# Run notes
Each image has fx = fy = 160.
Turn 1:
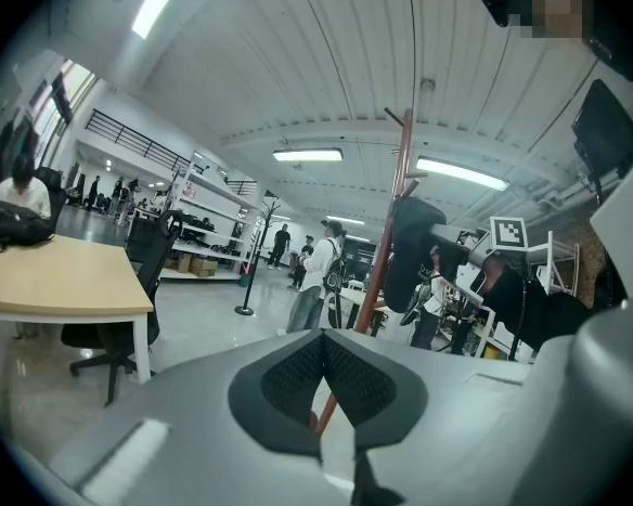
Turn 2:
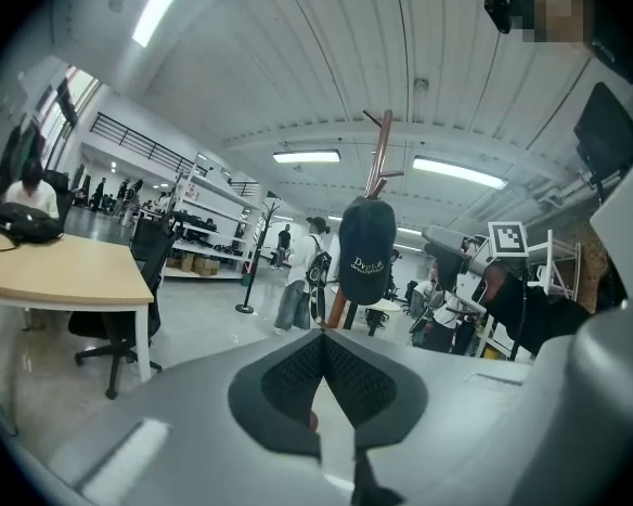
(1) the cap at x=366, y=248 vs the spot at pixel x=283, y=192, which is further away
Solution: I'd go with the spot at pixel x=283, y=192.
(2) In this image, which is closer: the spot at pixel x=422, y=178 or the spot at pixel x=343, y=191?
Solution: The spot at pixel x=422, y=178, by the look of it.
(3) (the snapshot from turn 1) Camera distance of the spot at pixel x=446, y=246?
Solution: About 0.27 m.
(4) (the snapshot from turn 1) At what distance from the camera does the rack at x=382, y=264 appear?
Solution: I'd estimate 0.41 m.
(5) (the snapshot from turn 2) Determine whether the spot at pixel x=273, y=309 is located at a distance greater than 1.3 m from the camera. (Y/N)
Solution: Y
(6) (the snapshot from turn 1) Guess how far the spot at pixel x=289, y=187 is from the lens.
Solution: About 4.60 m.
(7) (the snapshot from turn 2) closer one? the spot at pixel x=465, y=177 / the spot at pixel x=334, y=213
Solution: That would be the spot at pixel x=465, y=177.
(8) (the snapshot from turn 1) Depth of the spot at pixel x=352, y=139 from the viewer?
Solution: That's 2.08 m.
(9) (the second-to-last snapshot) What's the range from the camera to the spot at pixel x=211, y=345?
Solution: 1.37 m, roughly.
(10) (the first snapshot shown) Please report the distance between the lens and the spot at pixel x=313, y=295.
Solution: Roughly 1.74 m from the viewpoint.
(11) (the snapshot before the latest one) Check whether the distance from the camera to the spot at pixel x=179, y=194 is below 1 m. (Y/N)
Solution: N
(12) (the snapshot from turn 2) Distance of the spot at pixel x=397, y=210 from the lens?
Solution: Approximately 4.10 m.
